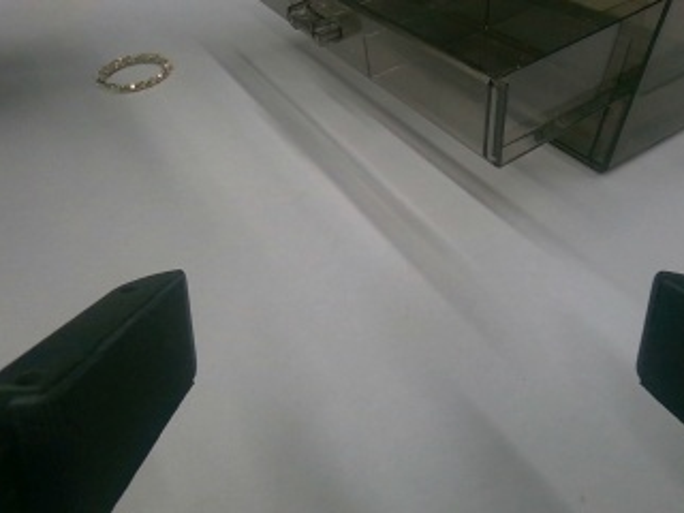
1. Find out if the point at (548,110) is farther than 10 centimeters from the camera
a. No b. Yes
b
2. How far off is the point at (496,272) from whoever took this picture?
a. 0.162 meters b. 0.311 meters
a
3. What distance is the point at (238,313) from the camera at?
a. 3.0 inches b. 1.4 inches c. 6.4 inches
c
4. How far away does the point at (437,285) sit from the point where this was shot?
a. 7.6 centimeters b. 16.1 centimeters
b
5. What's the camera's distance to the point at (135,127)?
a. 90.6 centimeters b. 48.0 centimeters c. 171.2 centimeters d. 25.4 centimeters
d
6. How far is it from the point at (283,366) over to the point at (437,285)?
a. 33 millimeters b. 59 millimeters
b
